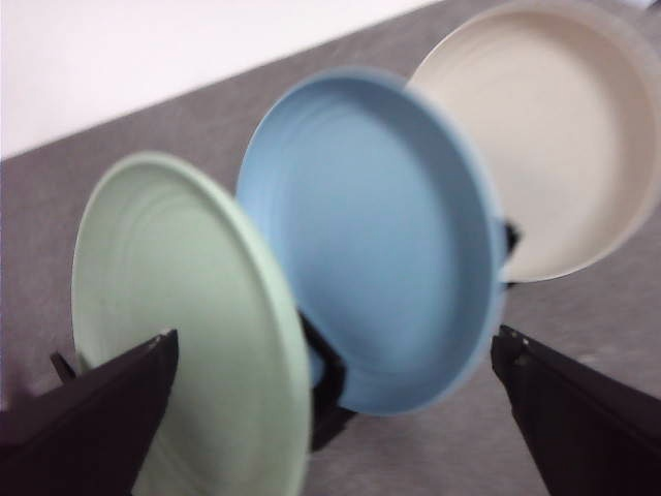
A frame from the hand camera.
What is the Euclidean distance between the surface at (292,426) and the surface at (565,401)?
11.7 cm.
Where along the depth axis is the surface at (483,402), counting from the camera?
32.6 cm.
Find the depth of the surface at (573,265).
32.9 cm.
Pick the farther one: the surface at (292,377) or the surface at (565,401).
The surface at (292,377).
What distance separates the surface at (563,229) from the camera?
33.9 cm.
Work out how far the surface at (483,402) is from the surface at (563,229).
13.5 cm.
